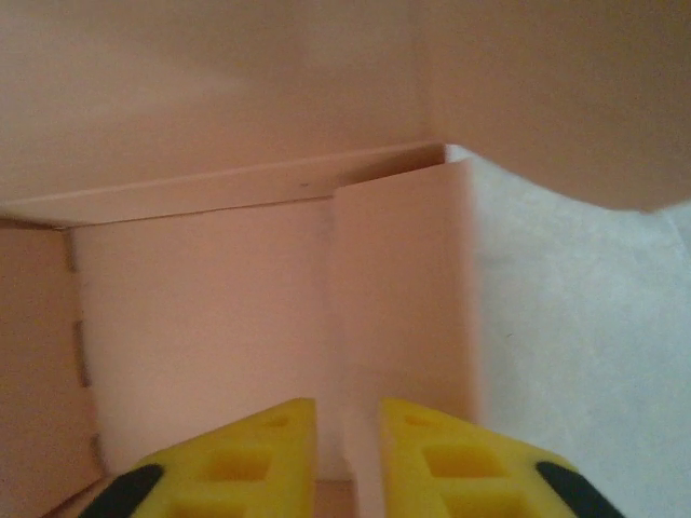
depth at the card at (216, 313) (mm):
156
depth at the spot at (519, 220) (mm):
132
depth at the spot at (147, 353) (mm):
163
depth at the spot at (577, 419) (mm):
131
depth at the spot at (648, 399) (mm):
126
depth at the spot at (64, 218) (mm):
152
